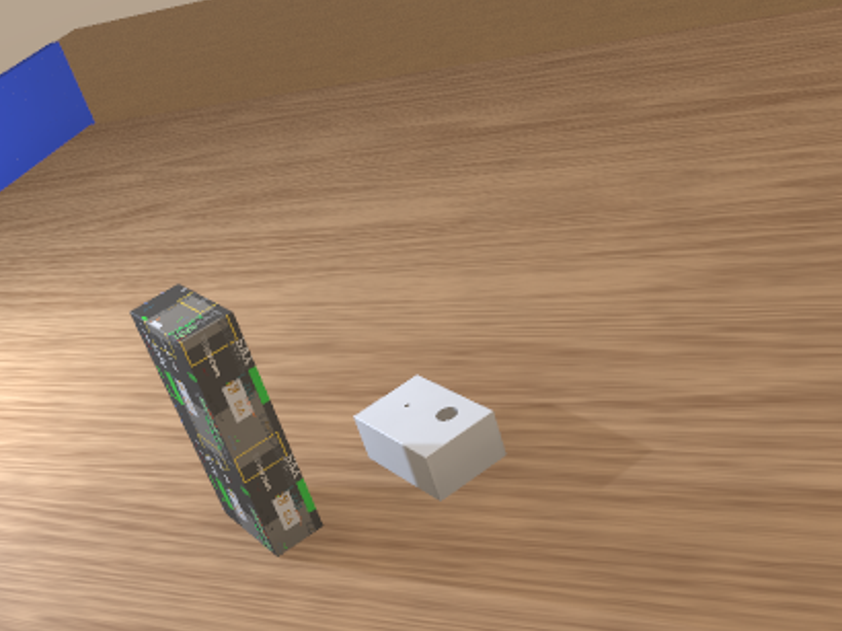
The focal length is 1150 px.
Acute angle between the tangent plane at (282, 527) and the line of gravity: 0°
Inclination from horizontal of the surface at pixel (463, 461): 90°
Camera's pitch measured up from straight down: 62°
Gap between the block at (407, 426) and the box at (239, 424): 2.7 inches
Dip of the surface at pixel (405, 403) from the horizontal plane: 0°
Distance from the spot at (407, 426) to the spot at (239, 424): 5.2 inches
